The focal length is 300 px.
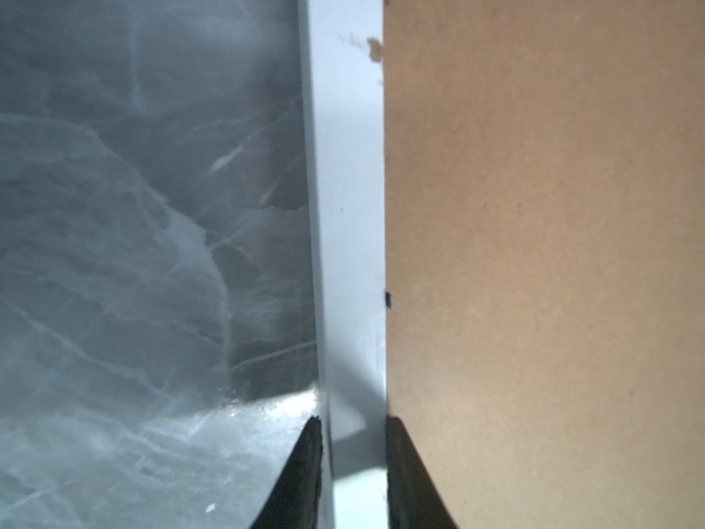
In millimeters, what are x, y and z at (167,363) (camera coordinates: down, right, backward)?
(31, -61, -98)

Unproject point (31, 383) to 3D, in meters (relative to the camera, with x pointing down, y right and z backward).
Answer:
(0.034, -0.098, -0.090)

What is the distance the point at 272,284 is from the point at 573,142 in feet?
0.360

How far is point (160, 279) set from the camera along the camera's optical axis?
0.093 metres

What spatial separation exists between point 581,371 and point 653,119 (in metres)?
0.089

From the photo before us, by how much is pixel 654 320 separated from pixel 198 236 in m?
0.176

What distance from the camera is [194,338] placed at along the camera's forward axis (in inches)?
3.86

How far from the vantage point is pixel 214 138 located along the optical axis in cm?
8.9

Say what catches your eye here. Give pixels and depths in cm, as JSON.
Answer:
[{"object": "board", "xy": [590, 274], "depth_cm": 10.7}]

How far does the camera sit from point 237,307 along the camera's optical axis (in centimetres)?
9.9

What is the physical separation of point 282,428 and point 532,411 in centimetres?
9.9

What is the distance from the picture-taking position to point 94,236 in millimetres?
87

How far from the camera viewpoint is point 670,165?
105mm

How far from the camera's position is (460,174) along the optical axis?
0.298 feet

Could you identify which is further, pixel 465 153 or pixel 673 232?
pixel 673 232

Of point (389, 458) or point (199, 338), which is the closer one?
point (389, 458)

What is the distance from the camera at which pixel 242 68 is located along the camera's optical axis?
0.087 m
